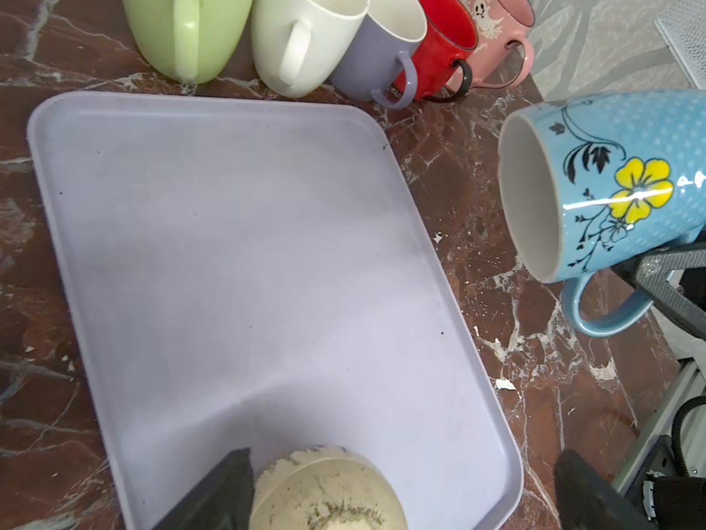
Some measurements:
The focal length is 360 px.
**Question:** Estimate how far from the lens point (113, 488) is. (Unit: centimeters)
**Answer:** 21.5 cm

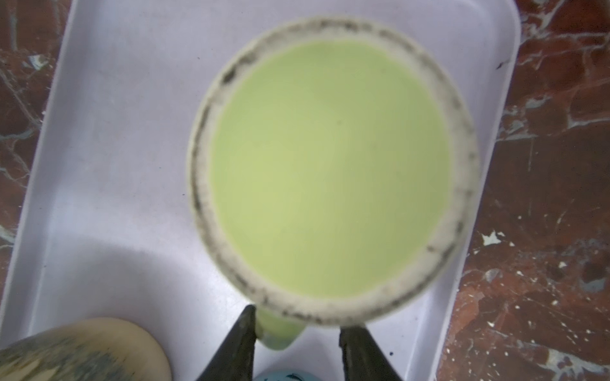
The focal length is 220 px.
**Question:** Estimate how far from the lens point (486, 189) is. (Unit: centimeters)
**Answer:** 15.4 cm

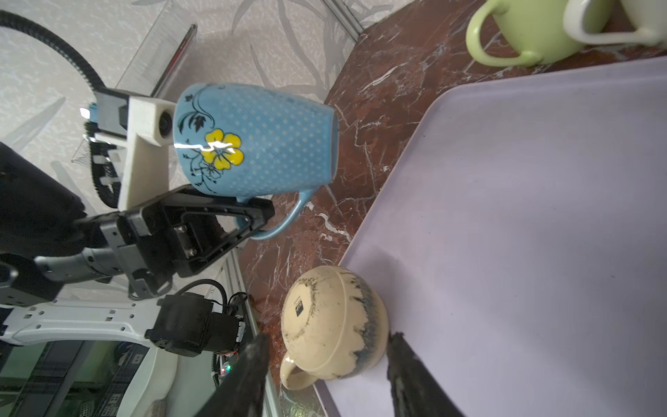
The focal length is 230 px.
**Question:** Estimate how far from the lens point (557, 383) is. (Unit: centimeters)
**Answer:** 14.7 cm

